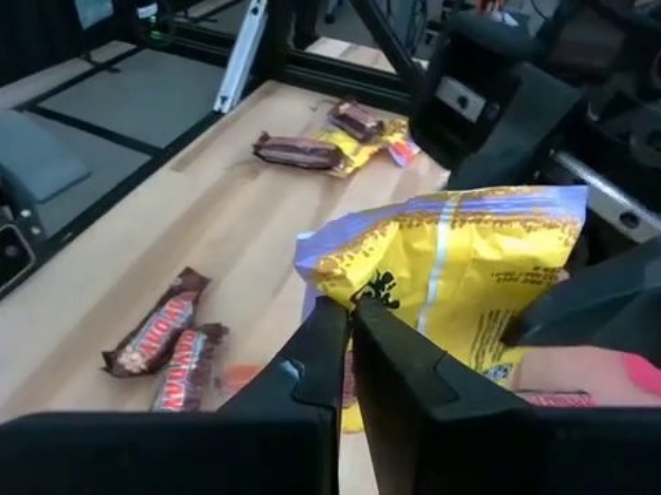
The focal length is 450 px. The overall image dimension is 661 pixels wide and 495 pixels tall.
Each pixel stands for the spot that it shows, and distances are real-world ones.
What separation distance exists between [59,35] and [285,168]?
2.418m

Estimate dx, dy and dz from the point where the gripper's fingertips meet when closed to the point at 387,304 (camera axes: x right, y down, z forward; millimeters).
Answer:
(7, -4, 1)

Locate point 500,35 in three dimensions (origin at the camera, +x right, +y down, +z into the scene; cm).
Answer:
(6.3, -7.9, 16.9)

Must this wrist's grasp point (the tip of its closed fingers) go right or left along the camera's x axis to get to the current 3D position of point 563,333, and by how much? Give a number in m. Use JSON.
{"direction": "right", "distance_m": 0.054}

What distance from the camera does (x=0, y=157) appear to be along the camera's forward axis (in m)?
0.643

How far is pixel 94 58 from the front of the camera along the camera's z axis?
2.445m

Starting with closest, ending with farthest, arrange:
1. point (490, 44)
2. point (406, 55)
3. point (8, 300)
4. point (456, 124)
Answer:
point (490, 44) → point (456, 124) → point (8, 300) → point (406, 55)

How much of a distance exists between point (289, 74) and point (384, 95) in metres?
0.139

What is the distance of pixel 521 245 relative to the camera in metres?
0.108

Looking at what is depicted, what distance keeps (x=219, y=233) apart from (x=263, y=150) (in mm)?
122

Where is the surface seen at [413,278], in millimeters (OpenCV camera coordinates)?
(20, 7, 110)

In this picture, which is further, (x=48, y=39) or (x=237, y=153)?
(x=48, y=39)

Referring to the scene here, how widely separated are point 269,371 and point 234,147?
1.528 feet

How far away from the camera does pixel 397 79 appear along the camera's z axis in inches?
23.85

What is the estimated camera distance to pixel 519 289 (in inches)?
4.50

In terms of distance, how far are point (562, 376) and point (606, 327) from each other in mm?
237

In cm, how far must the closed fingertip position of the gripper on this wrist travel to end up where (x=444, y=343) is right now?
2.7

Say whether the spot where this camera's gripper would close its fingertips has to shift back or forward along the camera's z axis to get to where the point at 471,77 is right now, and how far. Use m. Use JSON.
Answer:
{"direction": "forward", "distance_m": 0.075}

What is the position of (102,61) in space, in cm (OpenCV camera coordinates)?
(-126.5, -103.5, 243.1)

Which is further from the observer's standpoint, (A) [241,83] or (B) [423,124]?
(A) [241,83]

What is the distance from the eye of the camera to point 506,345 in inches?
4.77

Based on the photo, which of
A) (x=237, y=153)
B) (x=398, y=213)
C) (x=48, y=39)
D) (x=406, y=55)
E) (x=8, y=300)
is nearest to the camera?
(x=398, y=213)

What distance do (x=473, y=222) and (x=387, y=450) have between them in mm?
55

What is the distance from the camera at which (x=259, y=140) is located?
19.32 inches

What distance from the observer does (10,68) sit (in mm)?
2131

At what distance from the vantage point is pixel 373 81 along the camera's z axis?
24.23 inches
